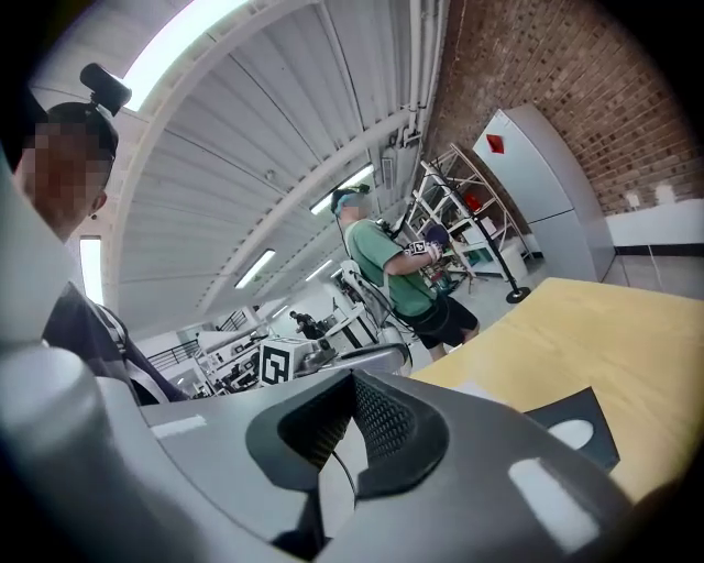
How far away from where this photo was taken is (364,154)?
2.369 m

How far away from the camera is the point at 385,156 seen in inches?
98.75

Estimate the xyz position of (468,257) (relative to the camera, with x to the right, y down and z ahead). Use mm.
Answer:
(2315, -588, 2945)

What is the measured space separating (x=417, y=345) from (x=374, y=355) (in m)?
2.255

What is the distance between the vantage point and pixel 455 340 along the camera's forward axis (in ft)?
2.738

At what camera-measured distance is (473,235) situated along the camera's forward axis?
2084mm

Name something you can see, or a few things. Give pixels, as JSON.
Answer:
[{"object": "box", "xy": [578, 430]}]

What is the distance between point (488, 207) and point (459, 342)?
7.805 ft

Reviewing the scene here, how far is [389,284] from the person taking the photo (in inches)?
32.58

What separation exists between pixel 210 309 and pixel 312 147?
3.932 meters

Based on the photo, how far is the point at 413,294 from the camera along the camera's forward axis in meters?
0.820

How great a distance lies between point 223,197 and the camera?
154.6 centimetres

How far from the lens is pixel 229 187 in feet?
4.889

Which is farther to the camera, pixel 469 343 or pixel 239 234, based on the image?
pixel 239 234

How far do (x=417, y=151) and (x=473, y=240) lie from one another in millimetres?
1946

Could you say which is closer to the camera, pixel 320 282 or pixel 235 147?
pixel 235 147

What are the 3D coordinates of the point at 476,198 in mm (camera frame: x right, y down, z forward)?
(1917, -1371, 2054)

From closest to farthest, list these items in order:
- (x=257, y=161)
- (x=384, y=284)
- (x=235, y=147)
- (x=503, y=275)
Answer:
(x=384, y=284), (x=235, y=147), (x=257, y=161), (x=503, y=275)
